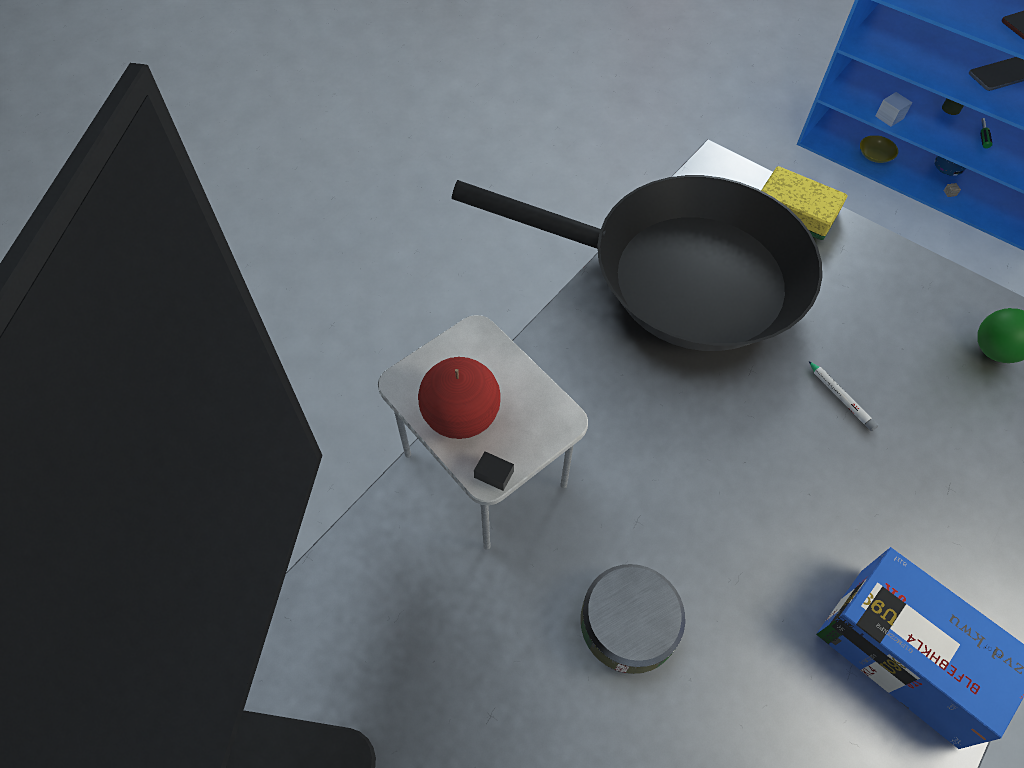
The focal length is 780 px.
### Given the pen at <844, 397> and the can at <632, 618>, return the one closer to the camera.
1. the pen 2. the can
2

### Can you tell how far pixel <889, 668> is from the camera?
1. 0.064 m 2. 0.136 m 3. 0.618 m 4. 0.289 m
3

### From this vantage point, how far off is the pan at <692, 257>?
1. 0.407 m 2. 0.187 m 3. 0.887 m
3

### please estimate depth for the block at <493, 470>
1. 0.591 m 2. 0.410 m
1

